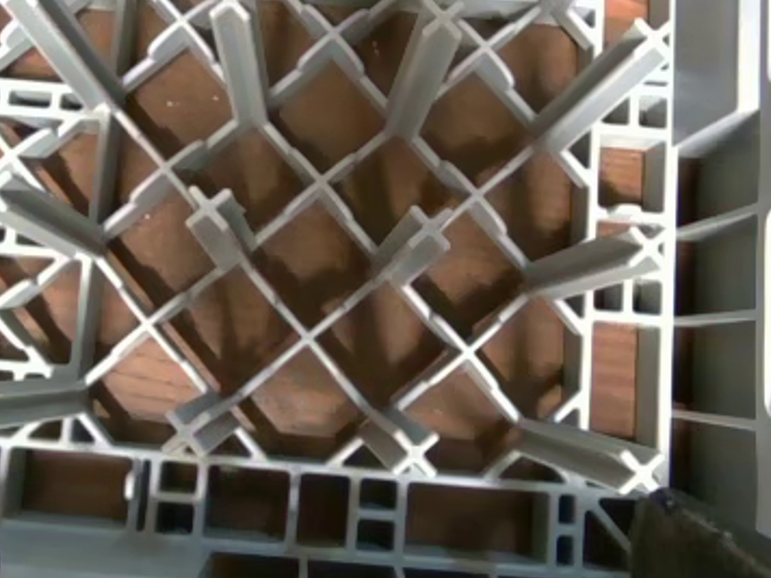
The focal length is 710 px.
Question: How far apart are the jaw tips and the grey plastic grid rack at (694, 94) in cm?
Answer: 22.2 centimeters

